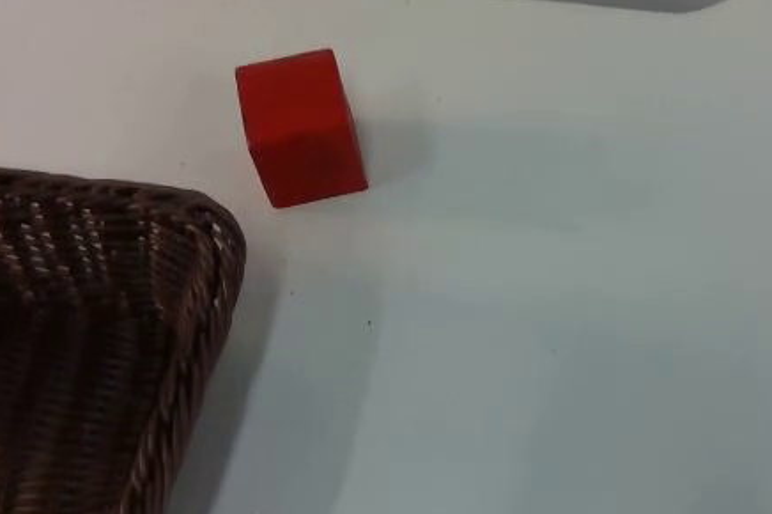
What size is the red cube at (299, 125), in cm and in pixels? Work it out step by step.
True size ≈ 6.8 cm
Endpoints: (284, 56), (315, 198)
Apparent size = √((315 - 284)² + (198 - 56)²) = 145 px
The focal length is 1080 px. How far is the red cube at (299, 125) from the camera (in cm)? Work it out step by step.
Distance = focal length · true size / apparent size = 1080 · 6.8 / 145 = 50.6 cm
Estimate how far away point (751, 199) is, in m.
0.534
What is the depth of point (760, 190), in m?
0.537
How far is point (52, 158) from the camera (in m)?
0.565
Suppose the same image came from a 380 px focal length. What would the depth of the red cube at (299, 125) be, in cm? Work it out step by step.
Distance = focal length · true size / apparent size = 380 · 6.8 / 145 = 17.8 cm
